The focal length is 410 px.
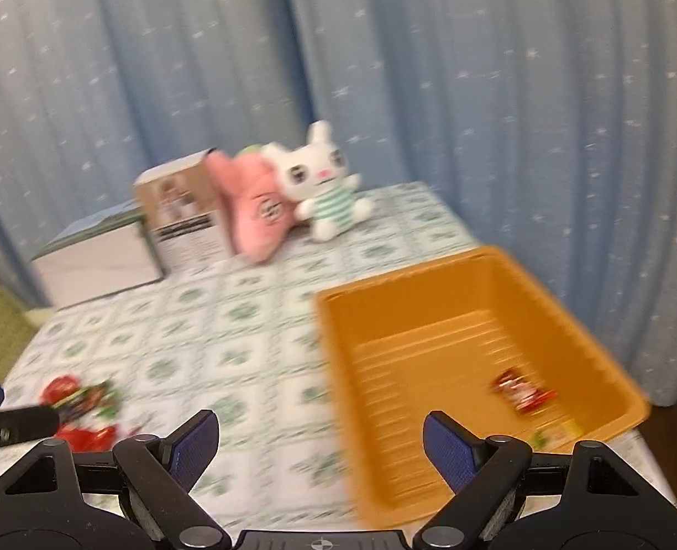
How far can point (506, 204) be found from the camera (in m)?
0.900

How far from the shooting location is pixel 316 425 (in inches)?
14.33

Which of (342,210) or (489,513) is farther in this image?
(342,210)

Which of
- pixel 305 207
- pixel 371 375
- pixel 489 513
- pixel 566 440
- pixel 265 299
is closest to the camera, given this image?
pixel 489 513

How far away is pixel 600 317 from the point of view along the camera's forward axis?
1035 mm

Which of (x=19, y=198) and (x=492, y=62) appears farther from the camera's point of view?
(x=19, y=198)

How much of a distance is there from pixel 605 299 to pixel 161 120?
127.7 cm

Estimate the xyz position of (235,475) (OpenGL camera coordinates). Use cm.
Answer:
(-9.1, -17.6, -32.9)

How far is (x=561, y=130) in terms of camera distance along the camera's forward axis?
0.753 m

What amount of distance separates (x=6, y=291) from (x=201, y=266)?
116.3 centimetres

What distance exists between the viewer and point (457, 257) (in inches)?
17.49

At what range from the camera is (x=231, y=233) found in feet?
2.377

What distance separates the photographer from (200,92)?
86.4 centimetres

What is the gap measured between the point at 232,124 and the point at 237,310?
1.718 ft

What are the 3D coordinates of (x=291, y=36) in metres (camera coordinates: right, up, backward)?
(-0.088, 0.485, -0.736)

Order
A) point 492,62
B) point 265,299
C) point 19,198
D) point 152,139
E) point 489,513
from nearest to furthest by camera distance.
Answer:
1. point 489,513
2. point 265,299
3. point 492,62
4. point 152,139
5. point 19,198

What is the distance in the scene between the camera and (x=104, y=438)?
0.375 meters

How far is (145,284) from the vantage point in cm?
70.8

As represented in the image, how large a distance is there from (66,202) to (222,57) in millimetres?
681

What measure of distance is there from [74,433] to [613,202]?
1142mm

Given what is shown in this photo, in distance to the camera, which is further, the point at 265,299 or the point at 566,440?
the point at 265,299

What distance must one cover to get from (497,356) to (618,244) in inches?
31.09

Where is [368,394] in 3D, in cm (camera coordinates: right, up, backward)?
(2.9, -11.3, -38.2)
